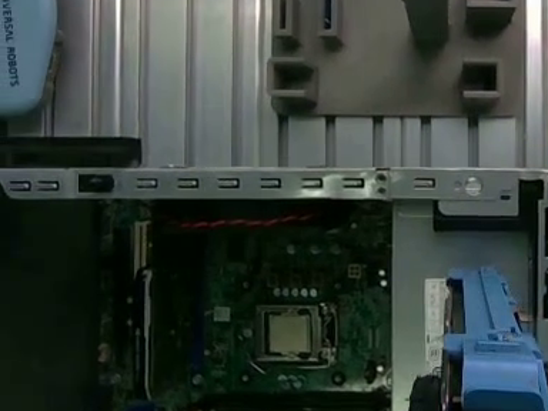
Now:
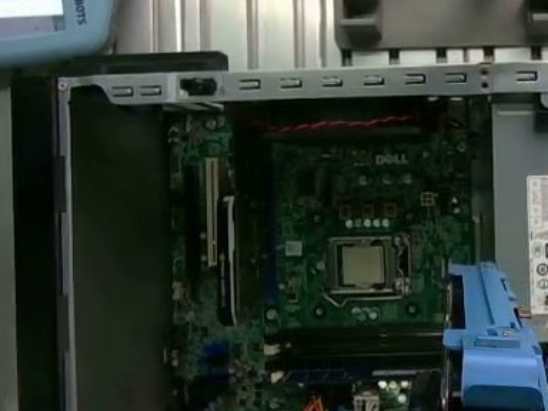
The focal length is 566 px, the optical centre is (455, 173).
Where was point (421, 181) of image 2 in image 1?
[349, 252]
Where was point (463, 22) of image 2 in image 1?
[400, 91]
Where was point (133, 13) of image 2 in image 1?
[72, 71]
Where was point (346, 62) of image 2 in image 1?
[283, 127]
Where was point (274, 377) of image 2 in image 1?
out of view
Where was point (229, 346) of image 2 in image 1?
[153, 409]
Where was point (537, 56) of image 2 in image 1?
[472, 129]
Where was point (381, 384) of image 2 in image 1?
out of view
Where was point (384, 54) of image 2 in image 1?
[321, 120]
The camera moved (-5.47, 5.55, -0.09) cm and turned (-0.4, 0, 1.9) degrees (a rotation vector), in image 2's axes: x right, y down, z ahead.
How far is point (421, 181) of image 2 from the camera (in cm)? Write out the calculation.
Same point in image 1: (349, 252)
Lens distortion: small
With the camera's turn undone = (349, 252) rotated by (0.4, 0, -1.9) degrees = (352, 251)
Shift in y = 251 - 181 = 70 px
Pixels from centre = 251 - 173 = 78 px
Depth = (focal length * move down - pixels from centre * move ahead) / shift = (566 * 5.55 - 78 * (-0.09)) / 70 = (3141.3 - (-7.02)) / 70 = 3148.32 / 70 = 45.0 cm
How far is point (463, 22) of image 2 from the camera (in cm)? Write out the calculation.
Same point in image 1: (400, 91)
Lens distortion: small
With the camera's turn undone = (400, 91) rotated by (0.4, 0, -1.9) degrees = (397, 89)
Shift in y = 89 - 22 = 67 px
Pixels from centre = 89 - 173 = -84 px
Depth = (focal length * move down - pixels from centre * move ahead) / shift = (566 * 5.55 - (-84) * (-0.09)) / 67 = (3141.3 - 7.56) / 67 = 3133.74 / 67 = 46.8 cm
